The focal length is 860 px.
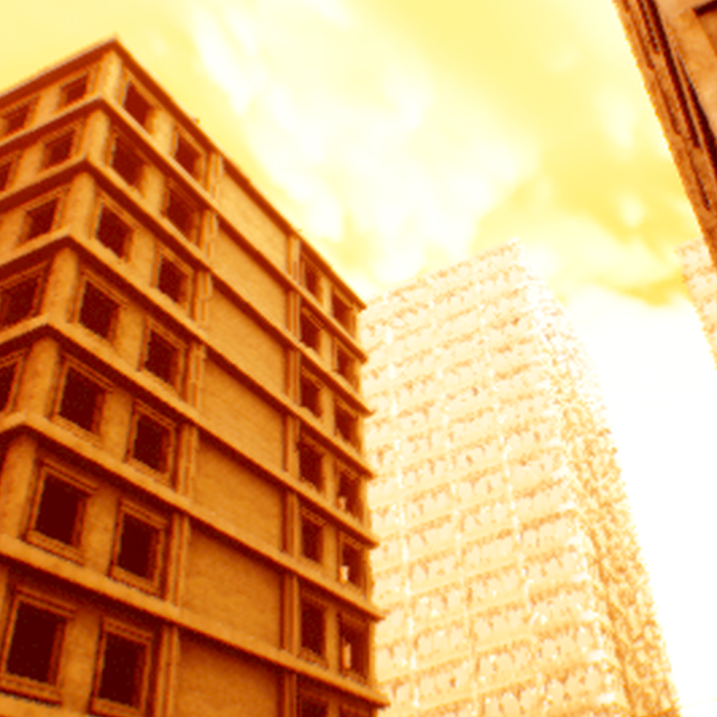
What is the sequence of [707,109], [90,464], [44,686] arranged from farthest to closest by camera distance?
[90,464] > [44,686] > [707,109]

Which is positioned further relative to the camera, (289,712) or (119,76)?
(119,76)

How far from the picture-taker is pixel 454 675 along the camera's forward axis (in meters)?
65.4

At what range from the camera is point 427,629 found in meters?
68.4

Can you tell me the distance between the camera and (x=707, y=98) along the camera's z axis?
28.8ft

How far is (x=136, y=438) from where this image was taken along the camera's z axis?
24612 mm

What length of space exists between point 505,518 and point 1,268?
168 ft

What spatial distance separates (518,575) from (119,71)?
4902 cm

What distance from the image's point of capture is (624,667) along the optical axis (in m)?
62.9

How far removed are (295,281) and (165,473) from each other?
12305 millimetres

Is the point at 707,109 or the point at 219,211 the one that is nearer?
the point at 707,109

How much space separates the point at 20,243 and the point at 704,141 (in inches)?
823

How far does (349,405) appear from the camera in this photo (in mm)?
36715

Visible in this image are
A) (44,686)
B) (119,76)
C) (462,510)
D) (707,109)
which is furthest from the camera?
(462,510)

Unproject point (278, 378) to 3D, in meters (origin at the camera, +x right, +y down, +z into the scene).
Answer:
(-2.54, 0.72, 32.48)

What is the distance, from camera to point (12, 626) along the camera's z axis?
19.4 m

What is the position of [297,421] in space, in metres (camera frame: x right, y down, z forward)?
(-1.85, 2.25, 31.91)

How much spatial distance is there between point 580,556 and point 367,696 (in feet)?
129

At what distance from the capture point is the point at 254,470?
28862 millimetres

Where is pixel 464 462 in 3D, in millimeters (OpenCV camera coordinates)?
(9719, 9048, 75009)

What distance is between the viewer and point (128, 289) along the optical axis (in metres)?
26.6

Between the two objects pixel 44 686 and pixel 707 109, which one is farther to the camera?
pixel 44 686

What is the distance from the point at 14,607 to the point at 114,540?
11.2ft
